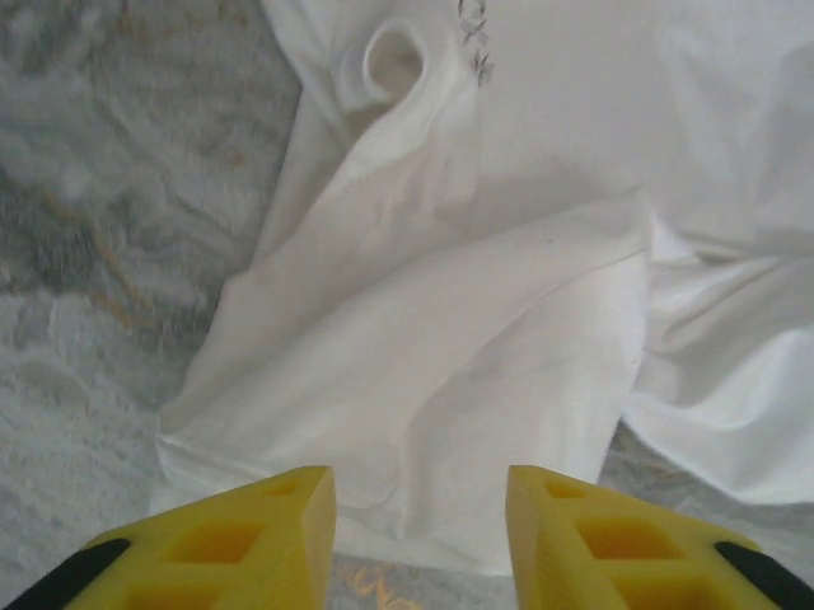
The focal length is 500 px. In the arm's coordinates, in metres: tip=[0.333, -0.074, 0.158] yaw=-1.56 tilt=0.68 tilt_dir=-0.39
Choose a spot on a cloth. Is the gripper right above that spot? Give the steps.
Cloth: pixel (608, 159)
Going straight down, the gripper lands at: (326, 433)
Gap right in the picture ≈ 0.160 m
Gap up in the picture ≈ 0.154 m
Picture right, in the arm's axes = (cos(yaw), sin(yaw)) = (cos(-1.56), sin(-1.56)) = (0.011, -1.000)
Picture up, in the arm's axes = (-sin(yaw), cos(yaw)) = (1.000, 0.011)
Move = gap right × picture right + gap up × picture up = 0.160 × (0.011, -1.000) + 0.154 × (1.000, 0.011) = (0.156, -0.158) m
Goal = tip + move = (0.333, -0.074) + (0.156, -0.158) = (0.489, -0.232) m
Length of the move = √(0.156² + (-0.158)²) = 0.222 m
Lined up (within 0.02 m)? 0.222 ≥ 0.02, so no
